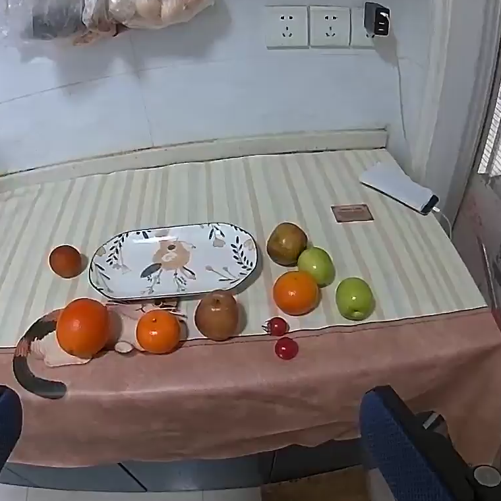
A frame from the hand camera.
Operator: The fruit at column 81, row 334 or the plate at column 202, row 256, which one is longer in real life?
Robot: the plate
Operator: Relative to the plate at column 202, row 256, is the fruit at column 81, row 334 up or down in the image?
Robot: down
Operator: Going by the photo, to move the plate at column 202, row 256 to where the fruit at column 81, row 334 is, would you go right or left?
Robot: left
